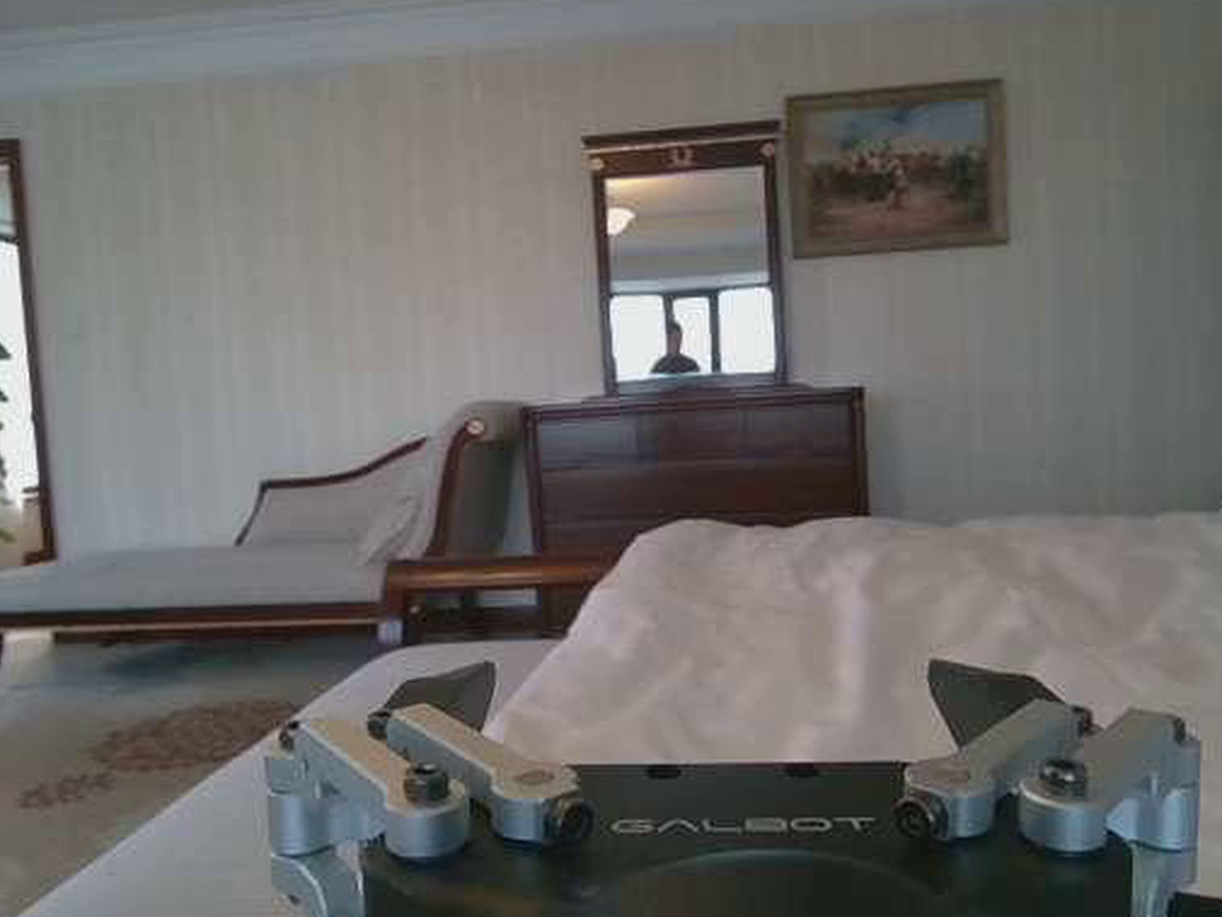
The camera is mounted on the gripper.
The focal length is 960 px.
**What's the z-distance of the dark wood dresser at x=635, y=463 from the camera, in feet?**
approximately 10.7 feet

**What's the z-distance of the framed painting from the camera, in feet?**
approximately 11.8 feet

**Does a 6 feet opening suffice to grasp the framed painting across its width?**
yes

